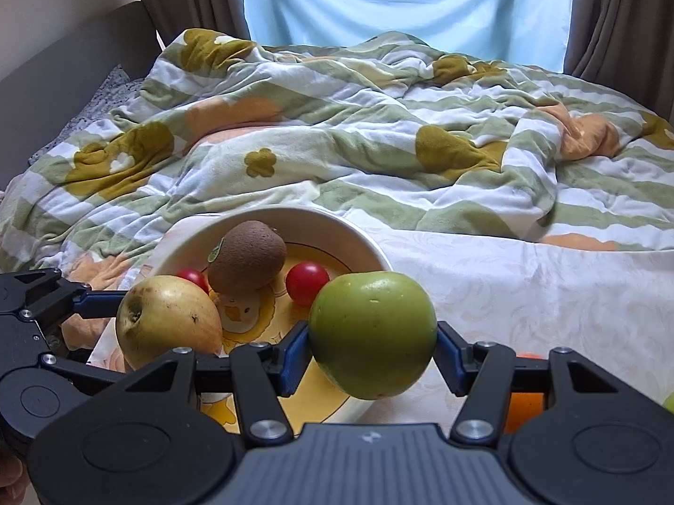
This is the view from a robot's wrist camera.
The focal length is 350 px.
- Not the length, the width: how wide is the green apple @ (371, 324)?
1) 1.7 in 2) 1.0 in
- 1
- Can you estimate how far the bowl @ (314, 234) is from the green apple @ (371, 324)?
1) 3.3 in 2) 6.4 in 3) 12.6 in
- 2
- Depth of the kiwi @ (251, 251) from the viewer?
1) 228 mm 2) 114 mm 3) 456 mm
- 1
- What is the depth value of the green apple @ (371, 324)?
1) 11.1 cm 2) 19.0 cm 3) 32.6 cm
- 1
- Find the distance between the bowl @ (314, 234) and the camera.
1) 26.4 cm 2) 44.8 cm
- 1
